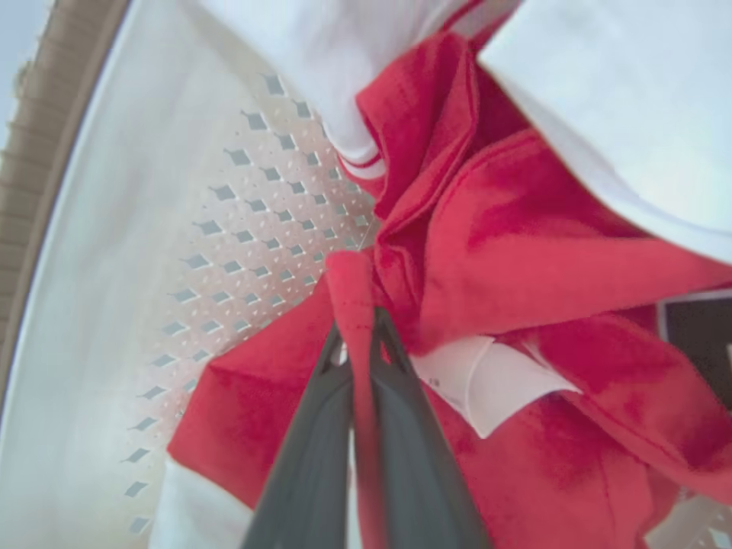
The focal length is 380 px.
Prompt: What's the z-distance of point x=20, y=312 from the camera, in cm? Reply in plain English.
Response: That's 9.7 centimetres.

Prompt: How far back from the lens is point x=22, y=182, in cm? Reply in plain English.
Response: About 8.6 centimetres.

Prompt: Of the two, point x=91, y=520 and point x=71, y=348, which one is farther back? Reply in plain English.
Response: Point x=91, y=520 lies farther out.

Prompt: Say the depth of point x=18, y=480. In cm, please. Reply in plain English.
Response: That's 11.2 centimetres.

Prompt: Estimate the real-world distance between point x=22, y=182 and point x=91, y=520. In cm, please. Reply in plain English.
Response: The distance is about 12.6 centimetres.

